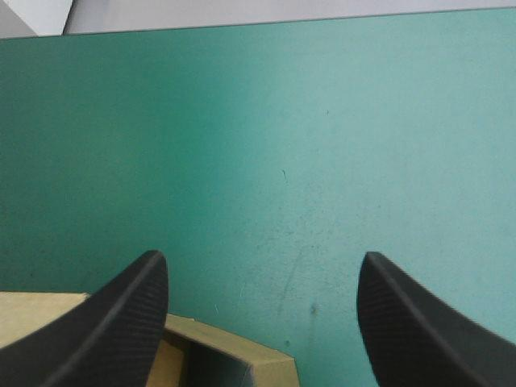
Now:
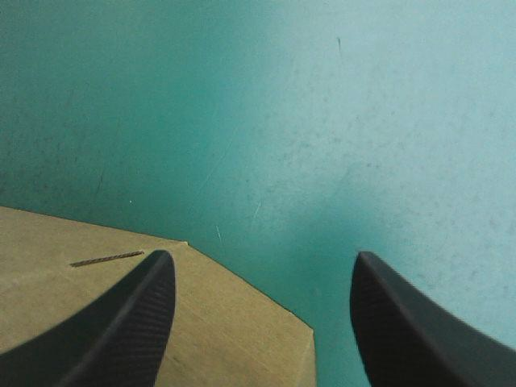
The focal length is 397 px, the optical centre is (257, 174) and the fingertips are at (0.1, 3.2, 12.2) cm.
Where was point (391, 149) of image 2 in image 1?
[324, 235]
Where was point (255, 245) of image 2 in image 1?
[244, 313]
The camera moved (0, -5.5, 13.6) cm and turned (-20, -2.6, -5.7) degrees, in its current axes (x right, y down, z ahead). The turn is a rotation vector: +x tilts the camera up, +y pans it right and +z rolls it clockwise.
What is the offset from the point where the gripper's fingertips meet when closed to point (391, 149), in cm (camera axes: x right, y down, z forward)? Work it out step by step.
In image 1: (324, 235)
Lens distortion: small
Without the rotation = (324, 235) rotated by (20, 2.6, 5.7) degrees = (344, 103)
Parallax in x = 344 - 391 = -47 px
Pixels from centre = 344 - 257 = 87 px
Depth = (focal length * move right - pixels from centre * move ahead) / parallax = (397 * 0 - 87 * 13.6) / (-47) = (0 - 1183.2) / (-47) = -1183.2 / (-47) = 25.2 cm
Right of the camera = (x - centre x) * depth / focal length = (391 - 257) * 25.2 / 397 = 8.5 cm
Down from the camera = (y - centre y) * depth / focal length = (149 - 174) * 25.2 / 397 = -1.6 cm
From the fingertips = (right, down, depth) - fingertips = (8.5, -1.6, 25.2) - (0.1, 3.2, 12.2) = (8.4, -4.8, 13.0) cm
Between the fingers? no
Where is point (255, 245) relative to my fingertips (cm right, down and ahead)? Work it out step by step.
In image 1: (244, 313)
Lens distortion: small
Without the rotation = (244, 313) rotated by (20, 2.6, 5.7) degrees = (256, 168)
Parallax in y = 168 - 245 = -77 px
Pixels from centre = 168 - 174 = -6 px
Depth = (focal length * move down - pixels from centre * move ahead) / parallax = (397 * (-5.5) - (-6) * 13.6) / (-77) = (-2183.5 - (-81.6)) / (-77) = -2101.9 / (-77) = 27.3 cm
Right of the camera = (x - centre x) * depth / focal length = (255 - 257) * 27.3 / 397 = -0.1 cm
Down from the camera = (y - centre y) * depth / focal length = (245 - 174) * 27.3 / 397 = 4.9 cm
From the fingertips = (right, down, depth) - fingertips = (-0.1, 4.9, 27.3) - (0.1, 3.2, 12.2) = (-0.2, 1.7, 15.1) cm
Between the fingers? no
